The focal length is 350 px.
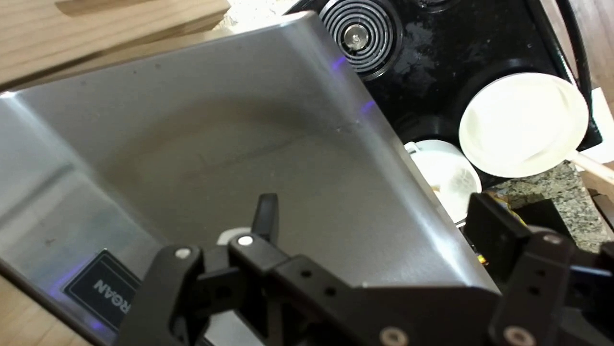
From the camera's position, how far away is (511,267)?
0.425 ft

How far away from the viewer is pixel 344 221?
0.233m

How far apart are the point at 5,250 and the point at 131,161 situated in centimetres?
7.2

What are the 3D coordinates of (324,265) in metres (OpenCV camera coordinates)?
(0.010, 0.063, 0.243)

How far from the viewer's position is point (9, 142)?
0.182 meters

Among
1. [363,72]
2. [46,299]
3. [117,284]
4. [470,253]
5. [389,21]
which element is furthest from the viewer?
[363,72]

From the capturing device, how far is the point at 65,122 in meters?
0.198

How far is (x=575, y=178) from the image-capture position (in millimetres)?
1035

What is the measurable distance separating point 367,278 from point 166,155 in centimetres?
15.7

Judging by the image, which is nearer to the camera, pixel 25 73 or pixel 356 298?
pixel 356 298

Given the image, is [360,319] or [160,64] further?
[160,64]

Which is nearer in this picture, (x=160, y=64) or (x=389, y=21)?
(x=160, y=64)

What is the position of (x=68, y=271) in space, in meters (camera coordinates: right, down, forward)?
(-0.124, 0.050, 0.181)

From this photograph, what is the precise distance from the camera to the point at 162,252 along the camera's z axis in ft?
0.353

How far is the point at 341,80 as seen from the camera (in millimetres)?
206

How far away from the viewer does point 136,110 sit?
0.199m

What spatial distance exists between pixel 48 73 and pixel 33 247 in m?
0.112

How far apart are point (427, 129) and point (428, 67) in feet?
0.594

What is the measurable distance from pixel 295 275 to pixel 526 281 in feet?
0.191

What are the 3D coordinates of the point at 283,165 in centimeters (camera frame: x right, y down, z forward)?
(-1.6, -0.6, 21.6)

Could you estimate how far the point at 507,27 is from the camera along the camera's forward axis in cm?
85.2

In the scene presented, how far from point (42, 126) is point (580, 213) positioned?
1329 mm

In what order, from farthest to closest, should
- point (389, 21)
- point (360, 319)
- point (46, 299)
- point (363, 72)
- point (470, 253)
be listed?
point (363, 72), point (389, 21), point (470, 253), point (46, 299), point (360, 319)
